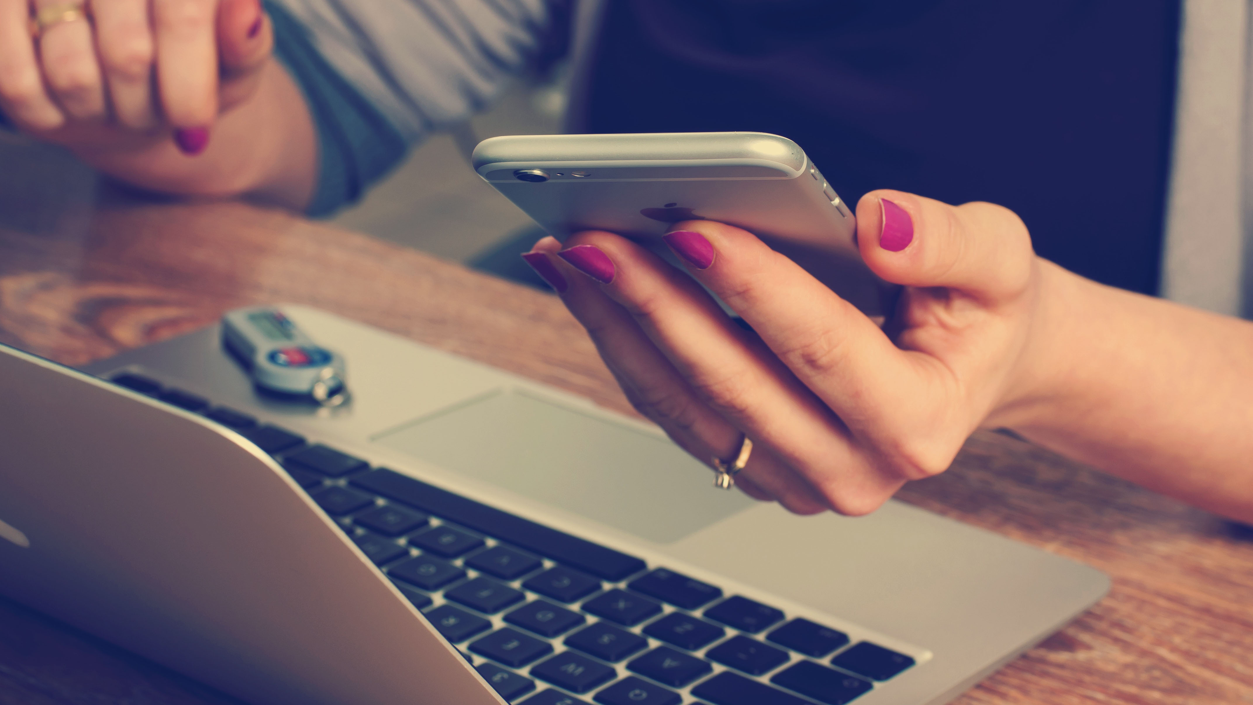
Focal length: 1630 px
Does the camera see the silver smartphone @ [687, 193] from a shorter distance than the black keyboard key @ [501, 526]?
Yes.

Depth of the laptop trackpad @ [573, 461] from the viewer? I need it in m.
Around 0.420 m.

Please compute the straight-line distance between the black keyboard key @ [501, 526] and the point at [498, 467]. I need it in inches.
Around 1.6 in.

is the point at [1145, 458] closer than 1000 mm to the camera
Yes.

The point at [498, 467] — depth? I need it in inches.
Around 16.1 in.

